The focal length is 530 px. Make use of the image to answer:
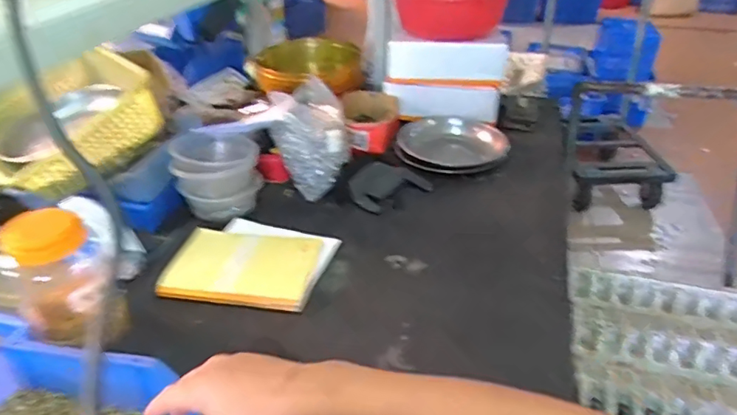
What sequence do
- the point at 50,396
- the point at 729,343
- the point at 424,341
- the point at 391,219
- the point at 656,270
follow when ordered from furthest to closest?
the point at 656,270, the point at 729,343, the point at 391,219, the point at 424,341, the point at 50,396

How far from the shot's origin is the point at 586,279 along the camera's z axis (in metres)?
1.198

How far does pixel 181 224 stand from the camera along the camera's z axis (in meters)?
0.855

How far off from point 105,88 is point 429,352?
2.345ft

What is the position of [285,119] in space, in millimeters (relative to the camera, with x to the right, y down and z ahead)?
(-141, -150, 894)

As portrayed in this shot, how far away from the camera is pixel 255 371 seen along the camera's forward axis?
418mm

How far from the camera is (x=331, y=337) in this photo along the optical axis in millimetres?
661

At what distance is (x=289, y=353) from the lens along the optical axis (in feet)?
2.170

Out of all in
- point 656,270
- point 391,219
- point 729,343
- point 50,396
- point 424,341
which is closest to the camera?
point 50,396

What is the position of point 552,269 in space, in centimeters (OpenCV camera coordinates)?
(26.3, 9.0, 75.4)

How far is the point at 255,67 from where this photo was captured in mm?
1187

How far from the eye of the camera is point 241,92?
115.3cm

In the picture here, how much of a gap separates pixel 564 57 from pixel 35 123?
226.0cm

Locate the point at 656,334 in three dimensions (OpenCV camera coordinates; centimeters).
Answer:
(57.9, 25.6, 105.5)

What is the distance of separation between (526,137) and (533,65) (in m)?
0.750

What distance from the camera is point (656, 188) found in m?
1.919

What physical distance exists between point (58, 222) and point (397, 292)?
1.356 feet

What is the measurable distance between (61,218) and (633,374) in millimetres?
1014

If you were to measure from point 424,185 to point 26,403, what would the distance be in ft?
2.092

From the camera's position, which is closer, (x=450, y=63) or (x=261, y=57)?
(x=450, y=63)

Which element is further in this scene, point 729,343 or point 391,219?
point 729,343

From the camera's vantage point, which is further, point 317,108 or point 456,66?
point 456,66

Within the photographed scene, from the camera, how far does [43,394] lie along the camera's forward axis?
543 millimetres
